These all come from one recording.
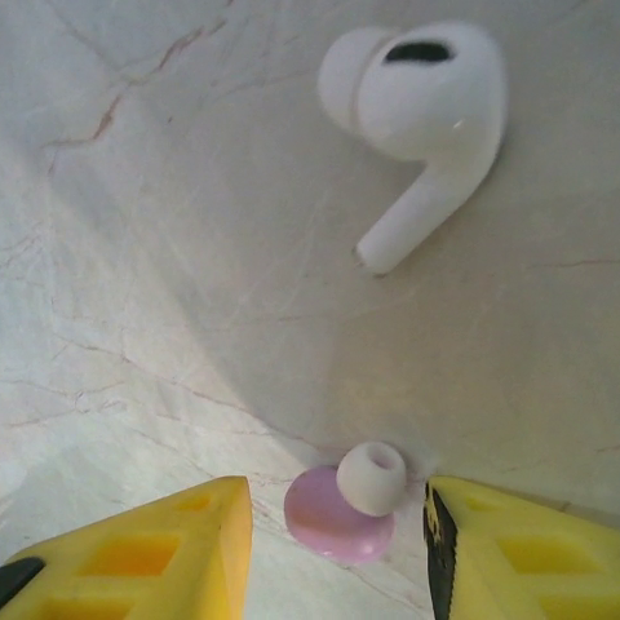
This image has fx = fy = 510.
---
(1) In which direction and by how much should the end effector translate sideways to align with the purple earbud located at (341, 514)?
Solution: 0.1 cm to the right.
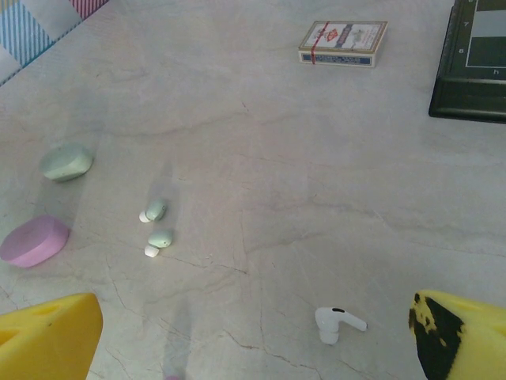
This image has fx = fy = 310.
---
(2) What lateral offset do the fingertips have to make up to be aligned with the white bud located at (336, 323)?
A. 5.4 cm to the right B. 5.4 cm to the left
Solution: A
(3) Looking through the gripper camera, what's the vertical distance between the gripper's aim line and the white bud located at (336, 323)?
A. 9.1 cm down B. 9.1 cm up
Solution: A
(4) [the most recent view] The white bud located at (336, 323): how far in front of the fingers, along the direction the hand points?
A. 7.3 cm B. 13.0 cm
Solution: A
